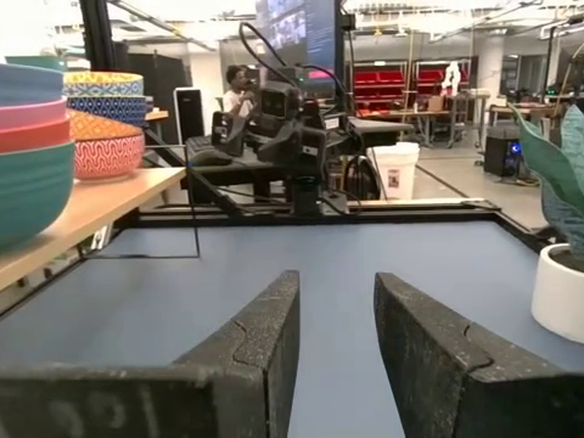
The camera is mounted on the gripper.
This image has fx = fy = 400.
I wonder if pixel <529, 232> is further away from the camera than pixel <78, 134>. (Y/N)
Y
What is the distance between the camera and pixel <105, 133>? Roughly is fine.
48 centimetres
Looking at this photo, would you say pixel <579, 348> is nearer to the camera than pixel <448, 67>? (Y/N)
Y
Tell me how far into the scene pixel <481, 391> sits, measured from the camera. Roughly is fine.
5 centimetres
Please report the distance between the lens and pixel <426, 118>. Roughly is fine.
481 centimetres
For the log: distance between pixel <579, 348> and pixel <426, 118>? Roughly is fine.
486 centimetres
